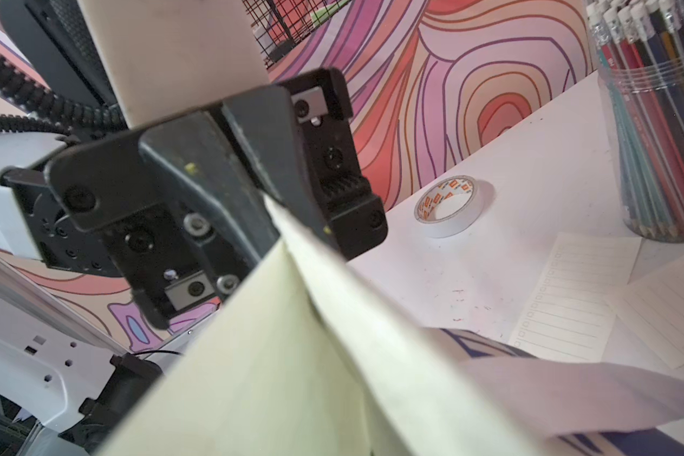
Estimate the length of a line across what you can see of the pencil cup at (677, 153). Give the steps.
Actual size ~ 17.7 cm
Edges: (677, 2), (677, 241)
Size in the image = 241 - 2 = 239 px
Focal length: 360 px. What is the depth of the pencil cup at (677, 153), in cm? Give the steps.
Distance = focal length * actual size / size in the image = 360 * 17.7 / 239 = 26.7 cm
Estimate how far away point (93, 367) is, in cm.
35.5
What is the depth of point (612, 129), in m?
0.294
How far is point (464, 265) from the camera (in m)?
0.426
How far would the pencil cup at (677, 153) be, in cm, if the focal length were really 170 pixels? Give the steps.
Distance = focal length * actual size / size in the image = 170 * 17.7 / 239 = 12.6 cm
